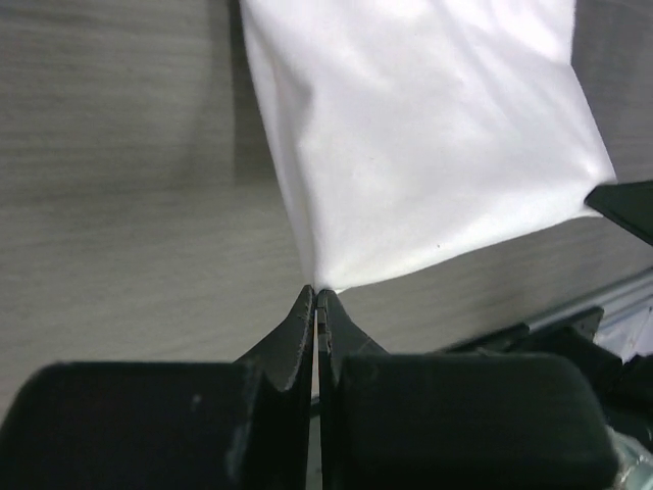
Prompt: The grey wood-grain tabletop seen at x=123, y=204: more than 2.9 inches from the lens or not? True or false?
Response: True.

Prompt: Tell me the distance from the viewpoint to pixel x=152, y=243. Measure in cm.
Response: Approximately 19.0 centimetres.

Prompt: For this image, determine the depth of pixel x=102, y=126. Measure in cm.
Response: Approximately 16.1 centimetres.

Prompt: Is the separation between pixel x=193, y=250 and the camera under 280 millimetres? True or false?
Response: True.

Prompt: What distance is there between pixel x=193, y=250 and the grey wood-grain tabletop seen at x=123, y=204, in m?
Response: Approximately 0.040 metres.

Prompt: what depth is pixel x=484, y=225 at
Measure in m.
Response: Approximately 0.192 metres.

